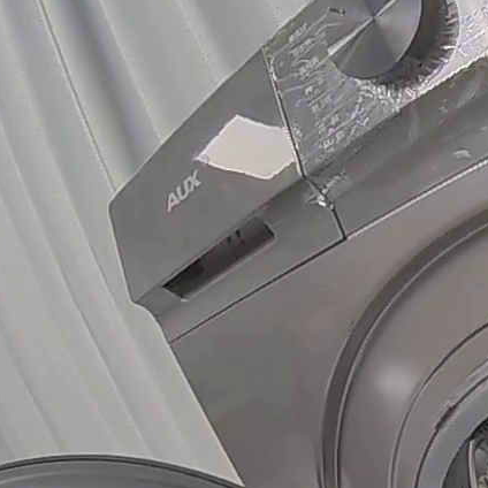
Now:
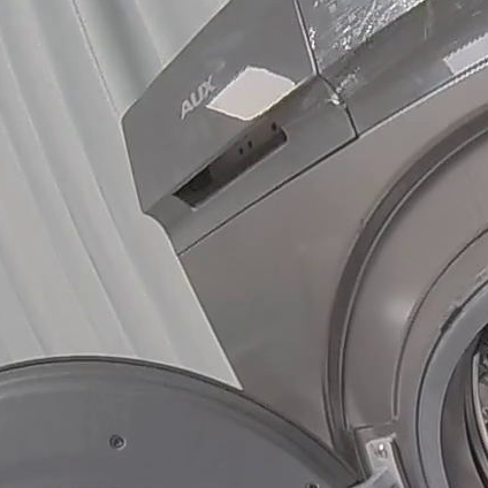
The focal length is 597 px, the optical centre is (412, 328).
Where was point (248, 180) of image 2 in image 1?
[237, 274]
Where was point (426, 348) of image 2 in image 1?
[422, 443]
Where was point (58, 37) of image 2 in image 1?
[48, 101]
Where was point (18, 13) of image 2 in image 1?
[9, 76]
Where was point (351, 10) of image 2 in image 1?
[334, 112]
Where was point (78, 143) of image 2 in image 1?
[71, 207]
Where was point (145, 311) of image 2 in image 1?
[140, 374]
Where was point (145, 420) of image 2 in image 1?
out of view
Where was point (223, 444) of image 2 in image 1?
out of view
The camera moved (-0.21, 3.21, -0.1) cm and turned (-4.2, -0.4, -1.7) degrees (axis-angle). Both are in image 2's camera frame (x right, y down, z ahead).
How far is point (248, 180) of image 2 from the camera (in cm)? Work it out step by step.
Match in image 1: (237, 274)
Lens distortion: too large to triangulate
Depth: about 38.1 cm
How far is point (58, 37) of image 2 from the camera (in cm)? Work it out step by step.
Match in image 1: (48, 101)
Lens distortion: too large to triangulate
Depth: about 118.0 cm
